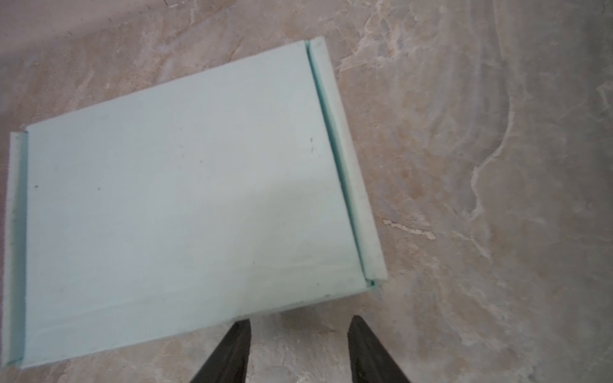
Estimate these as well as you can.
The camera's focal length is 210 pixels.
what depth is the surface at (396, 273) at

Approximately 0.115 metres.

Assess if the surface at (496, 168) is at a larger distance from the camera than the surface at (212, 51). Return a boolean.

False

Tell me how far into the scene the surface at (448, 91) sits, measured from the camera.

Approximately 0.129 metres.

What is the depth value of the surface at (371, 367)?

Approximately 0.066 metres.

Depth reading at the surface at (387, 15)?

Approximately 0.142 metres.

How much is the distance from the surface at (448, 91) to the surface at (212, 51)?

Approximately 0.157 metres.

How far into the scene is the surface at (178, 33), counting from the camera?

Approximately 0.160 metres.

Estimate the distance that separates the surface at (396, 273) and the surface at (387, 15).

Approximately 0.154 metres.

